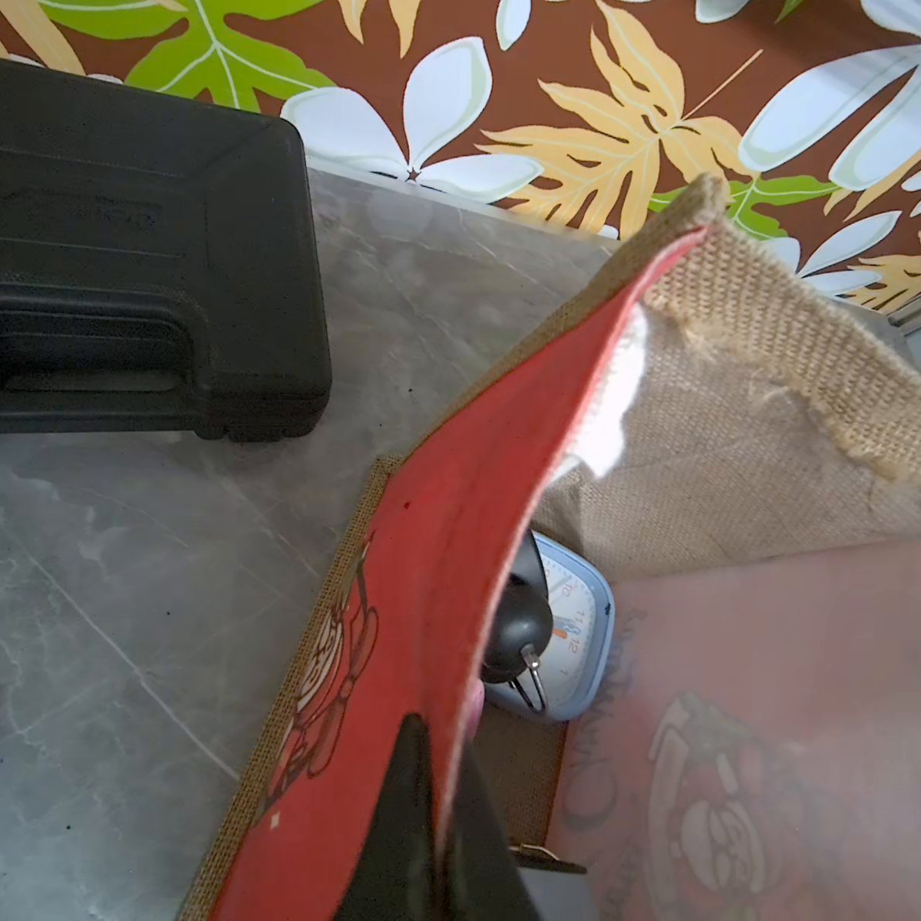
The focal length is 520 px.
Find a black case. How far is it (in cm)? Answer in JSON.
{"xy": [30, 254], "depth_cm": 23.8}
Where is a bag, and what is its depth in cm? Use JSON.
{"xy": [869, 734], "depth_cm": 19.5}
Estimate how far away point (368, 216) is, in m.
0.41
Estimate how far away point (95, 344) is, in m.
0.26
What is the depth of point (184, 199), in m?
0.28
